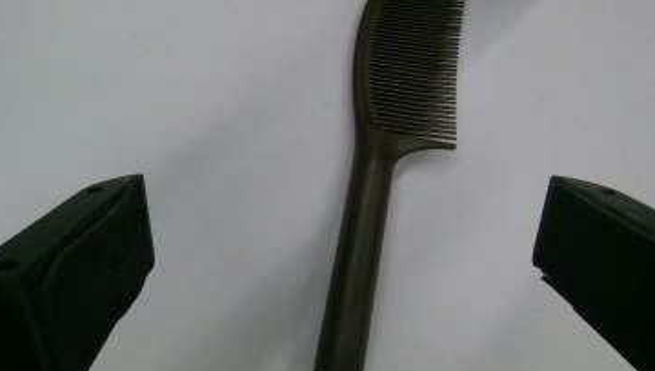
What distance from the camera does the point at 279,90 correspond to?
19.7 centimetres

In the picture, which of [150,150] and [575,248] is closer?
[575,248]

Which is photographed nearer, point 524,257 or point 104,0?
point 524,257

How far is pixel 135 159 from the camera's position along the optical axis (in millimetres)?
181

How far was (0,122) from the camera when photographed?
18.0 centimetres

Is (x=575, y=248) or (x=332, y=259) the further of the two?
(x=332, y=259)

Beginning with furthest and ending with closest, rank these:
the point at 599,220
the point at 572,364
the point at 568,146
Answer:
1. the point at 568,146
2. the point at 572,364
3. the point at 599,220

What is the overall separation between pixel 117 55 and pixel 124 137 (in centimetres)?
4.5

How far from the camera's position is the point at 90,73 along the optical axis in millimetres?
191

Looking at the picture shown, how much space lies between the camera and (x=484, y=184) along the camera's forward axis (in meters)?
0.191

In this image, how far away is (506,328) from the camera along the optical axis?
17.2 centimetres

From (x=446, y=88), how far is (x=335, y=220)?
0.087 meters

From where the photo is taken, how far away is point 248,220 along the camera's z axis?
17.7 centimetres

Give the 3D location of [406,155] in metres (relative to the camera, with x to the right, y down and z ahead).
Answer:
(0.038, -0.014, 0.192)

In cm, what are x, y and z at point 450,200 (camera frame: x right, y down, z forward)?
(5.8, 0.7, 18.7)

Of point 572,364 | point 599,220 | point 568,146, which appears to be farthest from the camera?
point 568,146

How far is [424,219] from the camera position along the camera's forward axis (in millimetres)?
183

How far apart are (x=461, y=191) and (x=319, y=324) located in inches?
3.54

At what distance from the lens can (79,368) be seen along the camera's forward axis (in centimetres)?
6.5

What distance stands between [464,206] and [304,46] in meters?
0.113

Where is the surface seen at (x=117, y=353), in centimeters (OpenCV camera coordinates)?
(-8.5, 6.8, 15.7)

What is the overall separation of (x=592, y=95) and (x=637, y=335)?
17.9cm

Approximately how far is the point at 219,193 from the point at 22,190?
0.087 m
